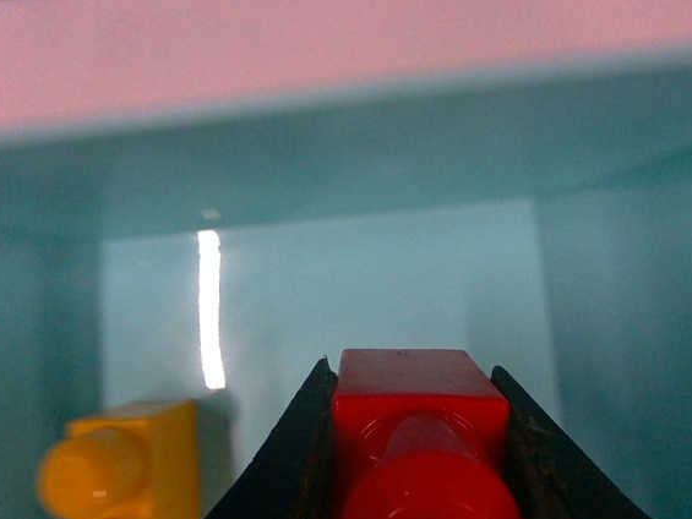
Measured from the camera, the surface at x=394, y=447 is 2.8 inches away.
The depth of the red block at pixel x=421, y=419 is 3.1 inches.
The distance from the camera to the surface at x=603, y=269 comes out to 8.0 inches.
The surface at x=603, y=269 lies at a distance from the red block at pixel x=421, y=419 of about 6.2 inches.
Out of the surface at x=234, y=271 and the surface at x=601, y=410, closest to the camera is the surface at x=601, y=410.
As far as I can tell, the surface at x=685, y=313 is 7.7 inches from the camera.
The estimated distance from the surface at x=394, y=447 to the surface at x=234, y=271 is 6.6 inches.
From the lens, the surface at x=163, y=230 is about 8.4 inches away.
